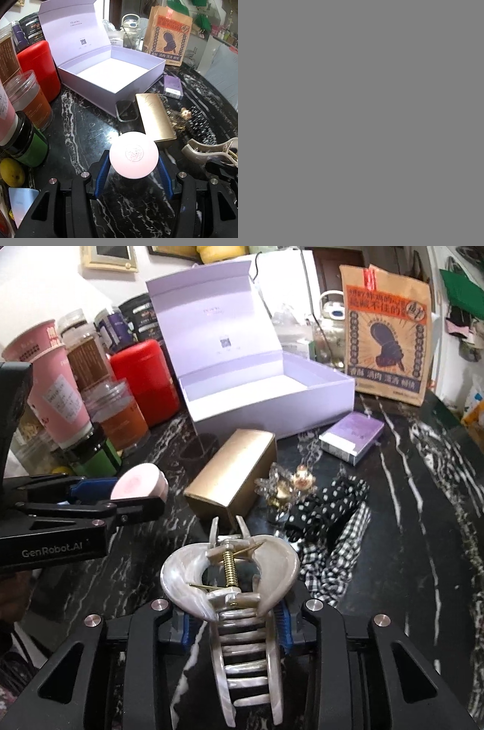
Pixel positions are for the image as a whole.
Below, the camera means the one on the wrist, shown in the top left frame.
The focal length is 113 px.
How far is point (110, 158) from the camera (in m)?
0.10
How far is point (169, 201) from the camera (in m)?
0.13
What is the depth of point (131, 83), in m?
0.20
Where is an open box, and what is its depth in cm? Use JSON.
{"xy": [111, 75], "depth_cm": 30.2}
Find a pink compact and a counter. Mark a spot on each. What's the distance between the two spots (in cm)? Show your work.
Pink compact: at (134, 157), depth ~ 10.5 cm
Counter: at (78, 128), depth ~ 19.5 cm
Gap in the image plane ~ 10.6 cm
Depth gap = 19.5 - 10.5 = 9.0 cm
Distance = sqrt(gap in the image plane**2 + depth gap**2) = sqrt(10.6**2 + 9.0**2) = 13.9 cm
